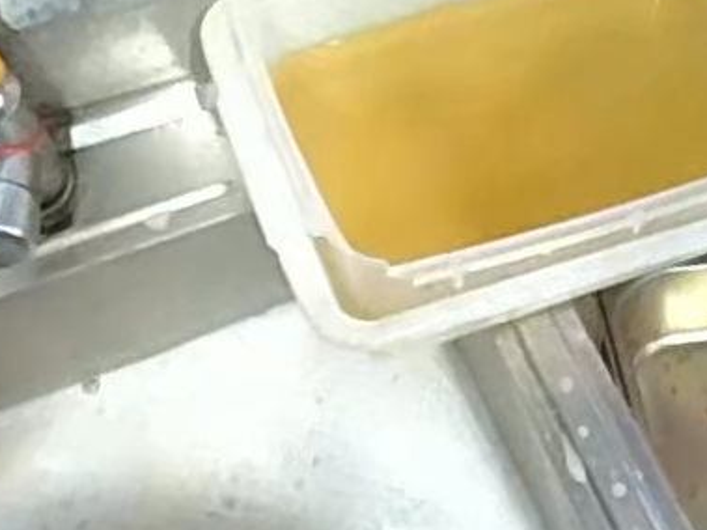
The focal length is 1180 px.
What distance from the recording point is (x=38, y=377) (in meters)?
0.872

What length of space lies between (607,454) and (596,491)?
0.84 inches

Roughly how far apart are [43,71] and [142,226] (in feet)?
0.331

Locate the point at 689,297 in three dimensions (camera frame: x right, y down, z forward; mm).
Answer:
(239, 24, 821)

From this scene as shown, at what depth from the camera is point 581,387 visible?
632mm

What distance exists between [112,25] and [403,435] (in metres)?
0.311

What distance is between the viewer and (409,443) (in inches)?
30.45

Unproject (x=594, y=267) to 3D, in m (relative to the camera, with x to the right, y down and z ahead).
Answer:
(0.121, 0.001, 0.586)

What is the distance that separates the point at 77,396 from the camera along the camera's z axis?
0.806 metres

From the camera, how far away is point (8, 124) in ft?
2.133

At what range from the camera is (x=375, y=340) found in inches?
23.00

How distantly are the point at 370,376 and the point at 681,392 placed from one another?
0.737 feet

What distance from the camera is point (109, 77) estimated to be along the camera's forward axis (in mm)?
705

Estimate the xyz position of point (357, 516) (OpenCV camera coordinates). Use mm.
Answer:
(3, 160, 762)

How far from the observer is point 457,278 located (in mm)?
572

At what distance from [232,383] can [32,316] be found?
0.165 metres

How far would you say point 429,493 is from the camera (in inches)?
29.96
